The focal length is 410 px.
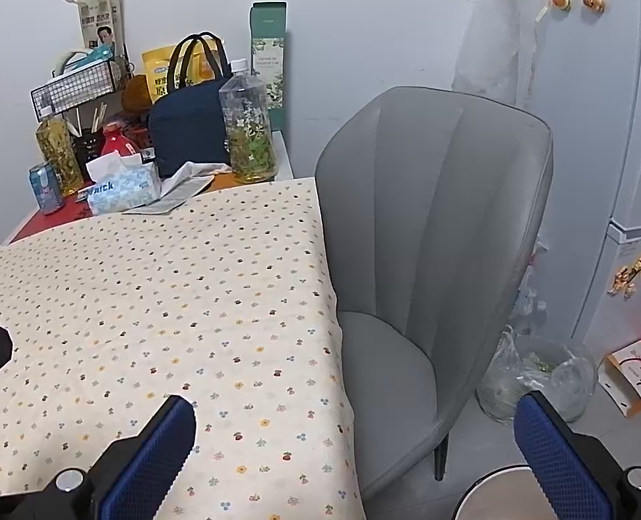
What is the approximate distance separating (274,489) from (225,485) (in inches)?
1.55

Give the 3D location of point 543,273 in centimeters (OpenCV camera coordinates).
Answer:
(69.9, 3.8, 114.0)

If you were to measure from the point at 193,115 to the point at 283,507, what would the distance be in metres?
0.714

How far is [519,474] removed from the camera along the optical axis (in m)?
0.530

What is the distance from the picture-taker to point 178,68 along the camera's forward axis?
79.1cm

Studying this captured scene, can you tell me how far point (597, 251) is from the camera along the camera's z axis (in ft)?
2.875

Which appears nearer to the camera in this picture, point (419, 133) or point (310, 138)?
point (419, 133)

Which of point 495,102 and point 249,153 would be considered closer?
point 495,102

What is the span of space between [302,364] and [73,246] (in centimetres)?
50.8

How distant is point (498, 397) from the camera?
3.261ft

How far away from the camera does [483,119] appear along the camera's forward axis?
1.903ft

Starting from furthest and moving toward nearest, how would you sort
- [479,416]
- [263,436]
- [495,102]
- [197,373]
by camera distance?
1. [479,416]
2. [495,102]
3. [197,373]
4. [263,436]

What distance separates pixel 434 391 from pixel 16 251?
849 mm

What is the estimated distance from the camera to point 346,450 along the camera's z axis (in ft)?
0.997

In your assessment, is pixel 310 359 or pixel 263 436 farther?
pixel 310 359

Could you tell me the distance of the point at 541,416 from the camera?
8.9 centimetres

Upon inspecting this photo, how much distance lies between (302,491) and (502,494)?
502mm

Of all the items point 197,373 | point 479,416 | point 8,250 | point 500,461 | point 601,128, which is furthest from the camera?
point 479,416

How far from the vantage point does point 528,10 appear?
2.823ft

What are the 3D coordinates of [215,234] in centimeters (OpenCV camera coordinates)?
(-15.6, -3.8, 58.7)

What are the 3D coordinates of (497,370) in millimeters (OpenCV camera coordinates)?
(474, 295, 988)

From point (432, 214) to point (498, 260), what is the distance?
0.205 metres

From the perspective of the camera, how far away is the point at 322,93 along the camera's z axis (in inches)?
42.50
